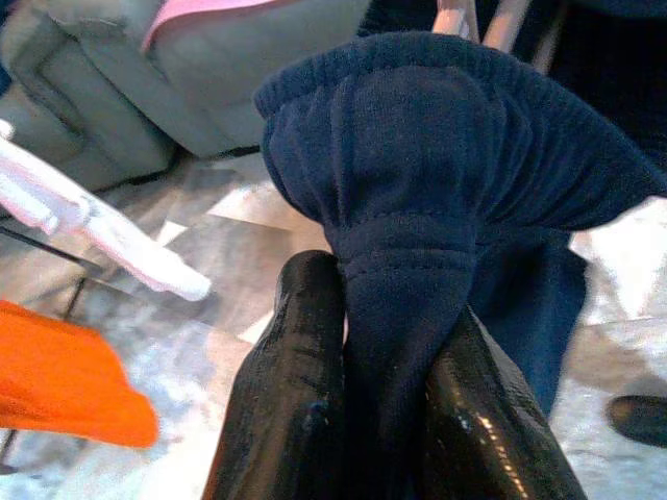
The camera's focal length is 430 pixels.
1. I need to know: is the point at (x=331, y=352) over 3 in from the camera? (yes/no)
no
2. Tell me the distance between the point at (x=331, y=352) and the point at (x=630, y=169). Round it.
distance from the point at (x=331, y=352) to the point at (x=630, y=169) is roughly 8 cm
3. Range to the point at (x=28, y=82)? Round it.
Along the camera's viewing axis, the point at (x=28, y=82) is 109 cm out.
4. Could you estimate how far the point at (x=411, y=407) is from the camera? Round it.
The camera sees the point at (x=411, y=407) at a depth of 6 cm.
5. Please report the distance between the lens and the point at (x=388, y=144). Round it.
The distance between the lens and the point at (x=388, y=144) is 7 cm.
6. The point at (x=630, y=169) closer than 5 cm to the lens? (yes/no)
no
